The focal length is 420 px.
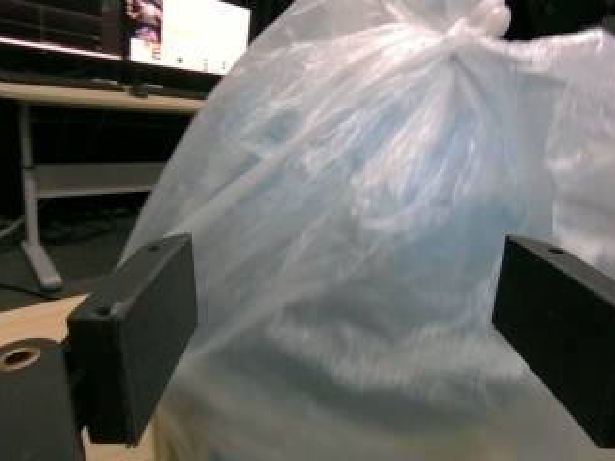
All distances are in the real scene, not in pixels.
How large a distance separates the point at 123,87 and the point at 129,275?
78.81 inches

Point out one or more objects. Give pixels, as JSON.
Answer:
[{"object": "bag", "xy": [402, 239]}]

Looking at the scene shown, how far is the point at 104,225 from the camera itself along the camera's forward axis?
2.300 metres

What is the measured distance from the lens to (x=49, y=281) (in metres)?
1.667

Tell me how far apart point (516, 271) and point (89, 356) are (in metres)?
0.088

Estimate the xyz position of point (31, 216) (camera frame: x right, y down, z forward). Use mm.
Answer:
(-1201, -63, 1810)

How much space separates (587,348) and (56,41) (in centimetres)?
209.2

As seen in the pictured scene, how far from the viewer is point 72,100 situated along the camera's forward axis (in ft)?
4.920

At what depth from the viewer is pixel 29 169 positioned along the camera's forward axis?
173.1cm

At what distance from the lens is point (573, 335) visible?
7.8 cm

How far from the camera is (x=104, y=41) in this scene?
5.863 feet

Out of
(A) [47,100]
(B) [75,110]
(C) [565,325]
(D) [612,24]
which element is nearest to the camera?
(C) [565,325]

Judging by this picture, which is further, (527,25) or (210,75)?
(210,75)

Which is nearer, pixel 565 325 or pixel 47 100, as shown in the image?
pixel 565 325

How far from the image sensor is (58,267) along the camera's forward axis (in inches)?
72.32

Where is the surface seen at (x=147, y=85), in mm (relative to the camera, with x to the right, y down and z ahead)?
(-753, -681, 1953)

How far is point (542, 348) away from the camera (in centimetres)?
8.6
